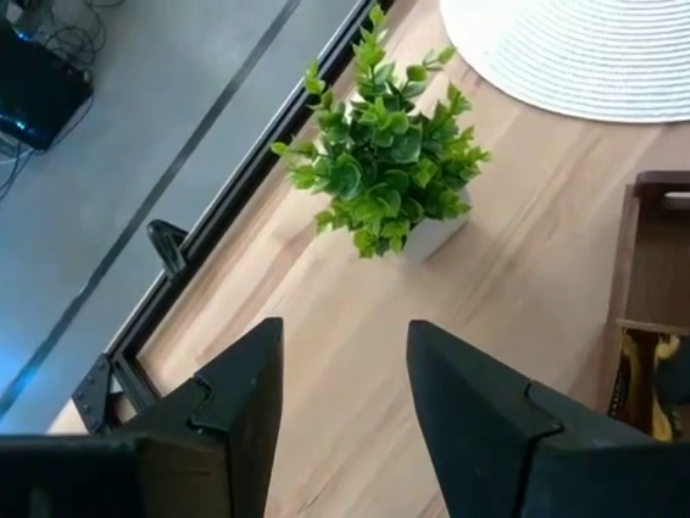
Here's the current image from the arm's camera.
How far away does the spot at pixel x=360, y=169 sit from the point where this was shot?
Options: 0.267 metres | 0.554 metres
0.267 metres
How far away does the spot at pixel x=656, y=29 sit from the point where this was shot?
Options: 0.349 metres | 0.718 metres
0.349 metres
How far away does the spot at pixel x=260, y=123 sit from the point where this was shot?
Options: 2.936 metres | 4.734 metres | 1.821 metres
1.821 metres
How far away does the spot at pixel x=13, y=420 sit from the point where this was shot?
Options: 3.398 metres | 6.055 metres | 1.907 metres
1.907 metres
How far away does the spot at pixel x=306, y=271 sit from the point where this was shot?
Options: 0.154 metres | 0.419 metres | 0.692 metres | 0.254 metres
0.419 metres
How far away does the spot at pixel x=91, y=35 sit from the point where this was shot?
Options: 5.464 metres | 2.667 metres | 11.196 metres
2.667 metres
